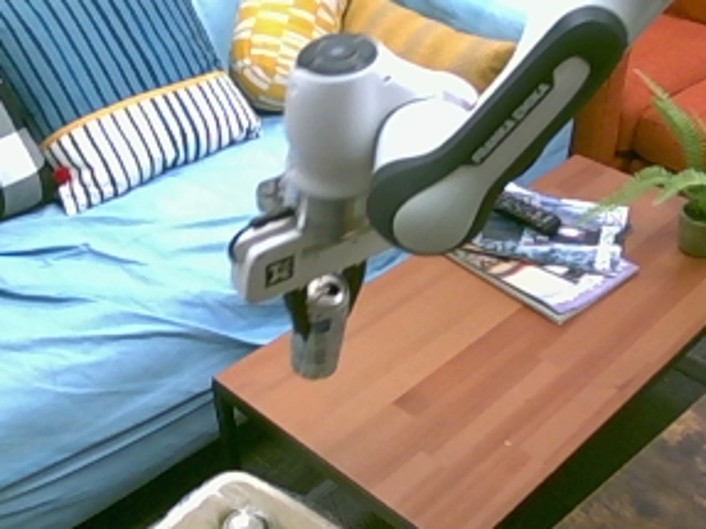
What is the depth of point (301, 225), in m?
0.94
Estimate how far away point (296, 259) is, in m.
0.96
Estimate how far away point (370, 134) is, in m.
0.86
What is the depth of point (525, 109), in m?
0.74
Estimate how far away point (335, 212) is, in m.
0.91
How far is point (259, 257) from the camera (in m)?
0.92
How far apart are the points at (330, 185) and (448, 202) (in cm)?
14.9
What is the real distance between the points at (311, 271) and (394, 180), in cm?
22.4
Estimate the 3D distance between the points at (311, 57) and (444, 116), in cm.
12.4
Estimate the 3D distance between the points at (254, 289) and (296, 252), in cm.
5.4
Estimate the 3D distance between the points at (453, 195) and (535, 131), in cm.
8.3
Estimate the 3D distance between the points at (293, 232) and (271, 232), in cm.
2.1
